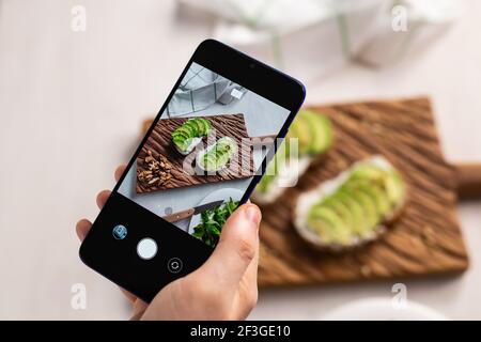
open gripper how much for the avocado toast near (351,205) (millimetres)? Number only. Answer: 66
Quick one: depth of the avocado toast near (351,205) (millimetres)? Number only. Answer: 929
In the real world, how long is the avocado toast near (351,205) (millimetres)? Number only. Answer: 110
